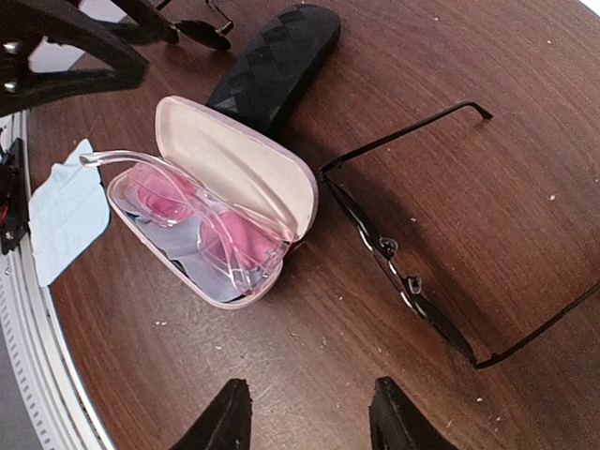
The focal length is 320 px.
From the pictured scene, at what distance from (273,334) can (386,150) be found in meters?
0.152

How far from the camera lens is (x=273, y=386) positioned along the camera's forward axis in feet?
0.634

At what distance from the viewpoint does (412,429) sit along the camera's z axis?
6.1cm

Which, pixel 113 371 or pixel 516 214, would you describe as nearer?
pixel 516 214

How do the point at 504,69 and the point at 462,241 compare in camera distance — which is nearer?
the point at 462,241

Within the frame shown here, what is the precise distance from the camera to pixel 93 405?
21.5cm

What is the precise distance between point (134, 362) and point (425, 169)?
0.272 meters

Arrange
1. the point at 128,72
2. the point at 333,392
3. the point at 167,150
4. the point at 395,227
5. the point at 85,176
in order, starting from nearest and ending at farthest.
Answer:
the point at 128,72 < the point at 333,392 < the point at 395,227 < the point at 167,150 < the point at 85,176

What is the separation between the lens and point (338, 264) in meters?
0.208

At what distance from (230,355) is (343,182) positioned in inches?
5.76

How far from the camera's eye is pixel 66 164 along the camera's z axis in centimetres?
30.5

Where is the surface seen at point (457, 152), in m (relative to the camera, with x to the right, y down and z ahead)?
(0.112, -0.051, 0.211)

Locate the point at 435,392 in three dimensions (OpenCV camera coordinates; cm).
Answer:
(8.3, 10.8, 17.0)

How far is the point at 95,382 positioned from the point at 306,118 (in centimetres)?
30.1

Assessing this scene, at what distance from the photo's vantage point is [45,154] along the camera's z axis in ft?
1.081

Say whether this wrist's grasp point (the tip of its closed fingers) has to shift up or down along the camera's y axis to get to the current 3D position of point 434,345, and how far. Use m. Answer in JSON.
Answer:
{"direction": "down", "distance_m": 0.023}

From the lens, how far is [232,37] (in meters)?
0.298

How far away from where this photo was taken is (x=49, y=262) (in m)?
0.270

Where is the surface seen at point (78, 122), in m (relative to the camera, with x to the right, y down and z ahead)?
(-0.294, -0.130, 0.327)

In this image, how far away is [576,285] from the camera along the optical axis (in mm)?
164

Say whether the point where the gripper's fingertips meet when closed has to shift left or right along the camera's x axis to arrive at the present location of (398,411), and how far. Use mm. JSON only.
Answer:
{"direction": "right", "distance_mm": 22}

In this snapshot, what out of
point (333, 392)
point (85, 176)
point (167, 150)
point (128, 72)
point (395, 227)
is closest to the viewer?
point (128, 72)

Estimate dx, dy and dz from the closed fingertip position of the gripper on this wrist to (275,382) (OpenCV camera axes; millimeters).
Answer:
(-21, 53, 102)

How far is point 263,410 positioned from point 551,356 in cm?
20.1

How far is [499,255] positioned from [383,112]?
136mm

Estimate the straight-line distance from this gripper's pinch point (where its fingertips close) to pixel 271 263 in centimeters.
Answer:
10.5

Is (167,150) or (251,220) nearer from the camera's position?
(251,220)
